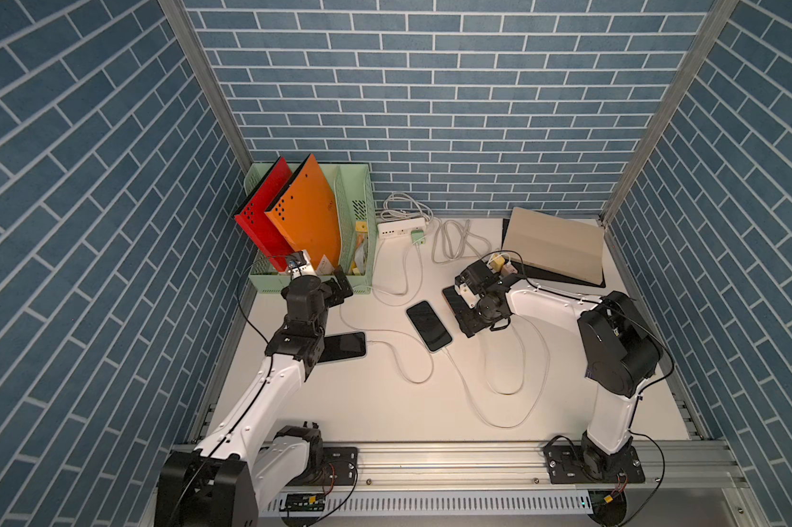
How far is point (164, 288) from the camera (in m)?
0.750
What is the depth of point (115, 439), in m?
0.633
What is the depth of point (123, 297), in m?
0.645
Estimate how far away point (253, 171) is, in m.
0.993
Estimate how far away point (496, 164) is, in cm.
110.6
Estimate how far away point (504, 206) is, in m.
1.248
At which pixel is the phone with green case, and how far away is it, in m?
(426, 324), 0.967 m
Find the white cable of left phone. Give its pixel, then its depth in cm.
(400, 332), 96.2 cm
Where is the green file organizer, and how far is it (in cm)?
(255, 174), 100.2 cm
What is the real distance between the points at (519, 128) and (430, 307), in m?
0.573
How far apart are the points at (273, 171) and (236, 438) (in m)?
0.667
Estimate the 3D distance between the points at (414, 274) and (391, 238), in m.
0.157
